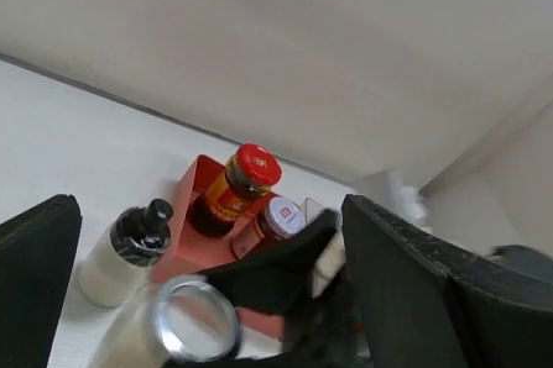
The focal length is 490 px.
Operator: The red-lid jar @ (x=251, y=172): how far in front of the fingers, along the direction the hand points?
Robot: 27.1 centimeters
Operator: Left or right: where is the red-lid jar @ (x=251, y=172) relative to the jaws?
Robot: right
